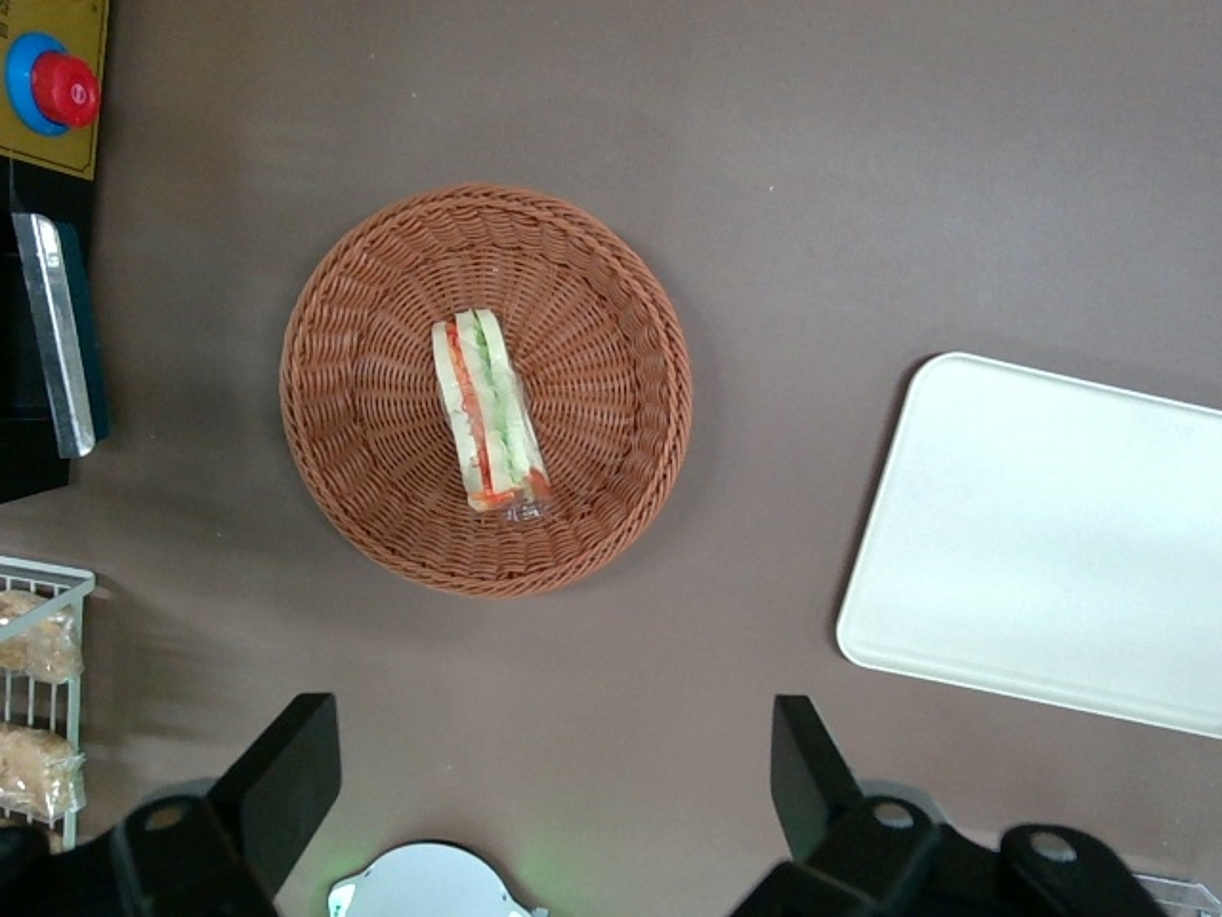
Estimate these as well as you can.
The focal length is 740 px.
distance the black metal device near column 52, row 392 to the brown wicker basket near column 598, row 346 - 36 centimetres.
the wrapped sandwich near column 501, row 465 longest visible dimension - 16 centimetres.
